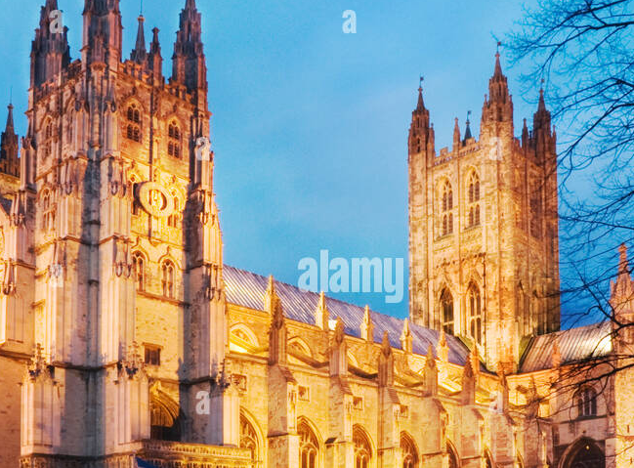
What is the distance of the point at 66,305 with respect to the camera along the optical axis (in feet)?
149

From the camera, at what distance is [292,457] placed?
161ft

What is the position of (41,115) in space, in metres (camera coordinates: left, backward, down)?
(13.62, -53.05, -5.79)

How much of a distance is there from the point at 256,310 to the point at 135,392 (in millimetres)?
14363

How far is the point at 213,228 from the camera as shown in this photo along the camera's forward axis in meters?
50.6

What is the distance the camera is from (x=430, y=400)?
61.6 metres

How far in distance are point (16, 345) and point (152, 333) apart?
19.7ft

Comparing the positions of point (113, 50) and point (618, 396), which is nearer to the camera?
point (113, 50)

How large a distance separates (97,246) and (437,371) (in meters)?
24.8

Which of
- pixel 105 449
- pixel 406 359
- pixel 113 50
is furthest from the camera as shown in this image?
pixel 406 359

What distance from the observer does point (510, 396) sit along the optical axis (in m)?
71.4

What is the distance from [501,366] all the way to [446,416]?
8.12 meters

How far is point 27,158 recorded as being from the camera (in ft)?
171

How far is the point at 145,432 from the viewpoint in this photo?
1720 inches

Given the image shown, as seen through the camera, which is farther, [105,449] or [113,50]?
[113,50]

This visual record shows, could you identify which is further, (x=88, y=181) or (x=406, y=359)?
(x=406, y=359)

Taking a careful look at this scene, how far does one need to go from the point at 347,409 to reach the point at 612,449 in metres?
23.8

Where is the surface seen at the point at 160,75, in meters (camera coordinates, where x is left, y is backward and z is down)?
(8.01, -55.01, -8.07)

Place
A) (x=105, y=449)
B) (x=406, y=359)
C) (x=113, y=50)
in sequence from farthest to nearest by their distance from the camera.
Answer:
(x=406, y=359), (x=113, y=50), (x=105, y=449)

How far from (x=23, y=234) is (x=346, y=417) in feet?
59.5

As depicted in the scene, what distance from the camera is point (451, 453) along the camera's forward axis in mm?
64459

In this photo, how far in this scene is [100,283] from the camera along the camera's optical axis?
153 ft

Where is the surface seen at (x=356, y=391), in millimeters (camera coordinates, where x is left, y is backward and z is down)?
(-2167, -57680, 8728)
